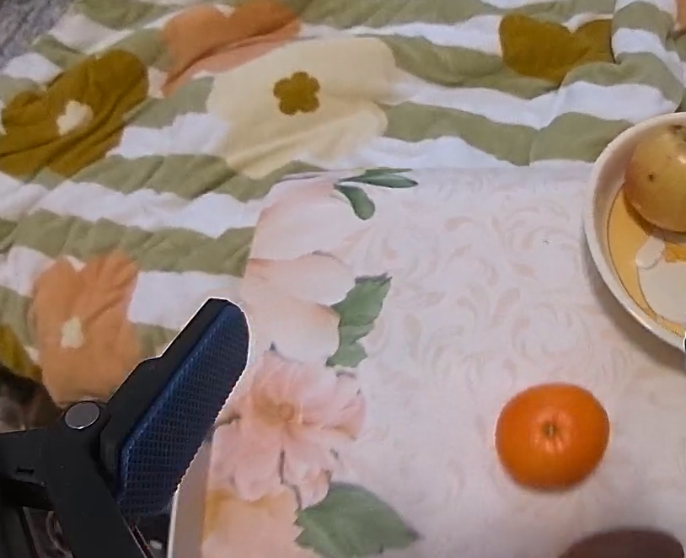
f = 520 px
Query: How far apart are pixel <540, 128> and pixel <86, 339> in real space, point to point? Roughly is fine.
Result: 66 centimeters
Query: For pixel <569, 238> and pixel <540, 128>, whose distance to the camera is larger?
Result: Pixel <540, 128>
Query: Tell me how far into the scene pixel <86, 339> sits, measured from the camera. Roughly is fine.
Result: 63 centimeters
